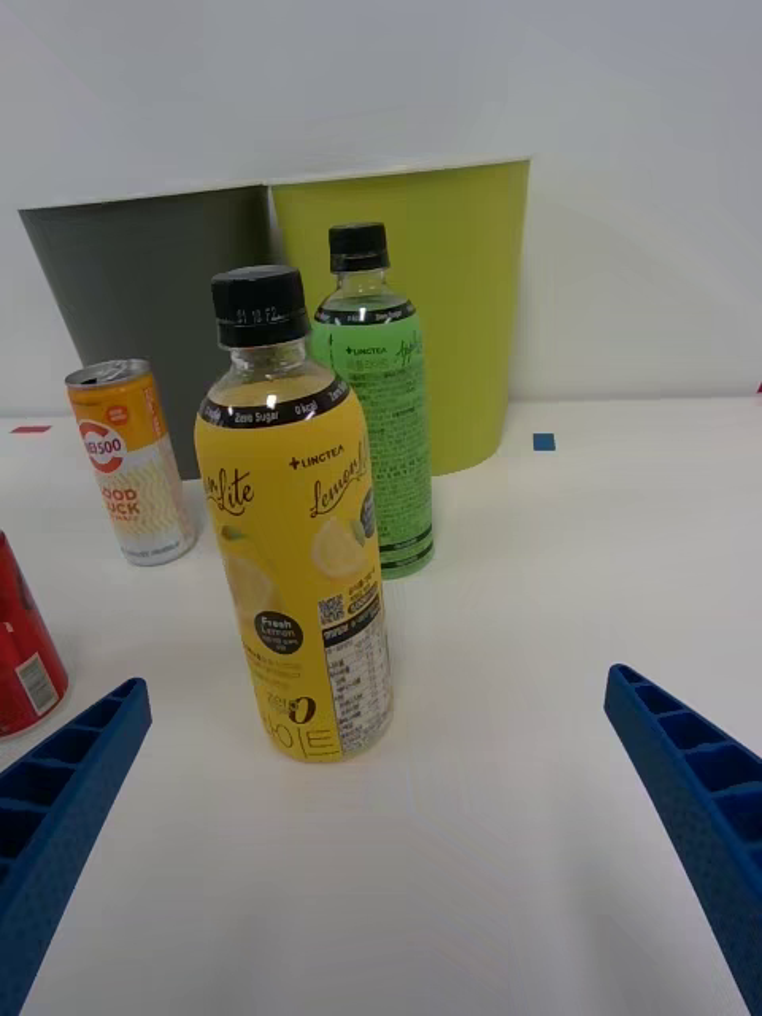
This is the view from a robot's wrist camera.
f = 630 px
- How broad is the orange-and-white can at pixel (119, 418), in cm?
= 5.0
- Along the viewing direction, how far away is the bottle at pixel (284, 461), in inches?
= 8.1
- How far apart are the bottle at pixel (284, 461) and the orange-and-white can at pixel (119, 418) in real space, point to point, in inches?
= 8.8
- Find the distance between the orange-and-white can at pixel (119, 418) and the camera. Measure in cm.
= 38.3
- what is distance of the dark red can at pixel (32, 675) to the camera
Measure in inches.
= 11.9
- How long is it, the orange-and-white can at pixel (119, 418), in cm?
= 14.1
